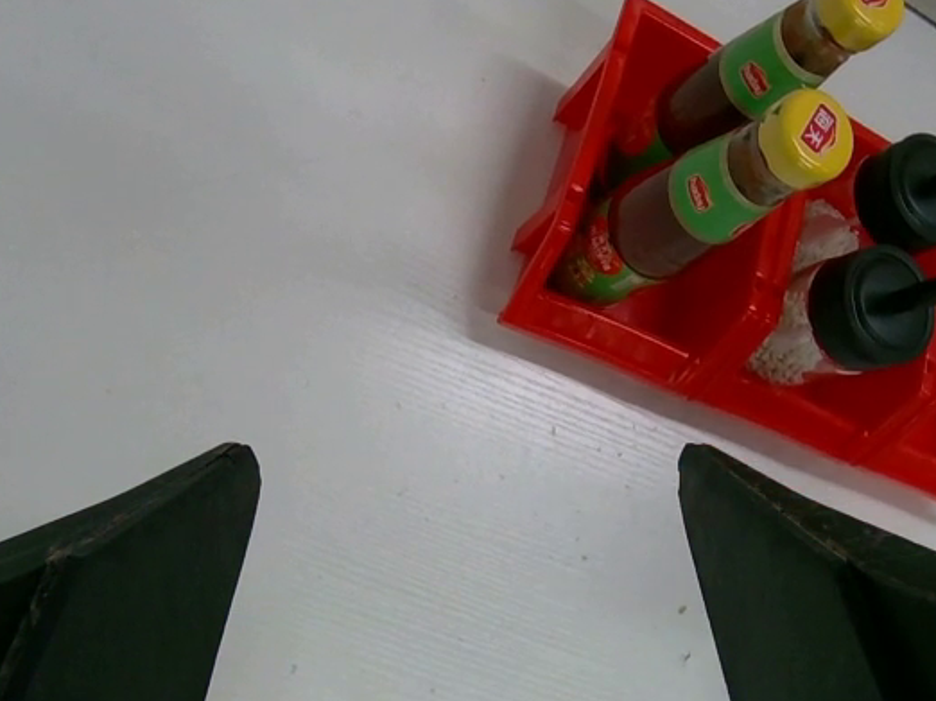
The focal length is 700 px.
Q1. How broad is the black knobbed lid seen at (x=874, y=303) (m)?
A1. 0.063 metres

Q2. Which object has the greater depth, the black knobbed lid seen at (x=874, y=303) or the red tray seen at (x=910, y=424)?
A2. the red tray

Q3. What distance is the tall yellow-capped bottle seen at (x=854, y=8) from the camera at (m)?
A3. 0.258 metres

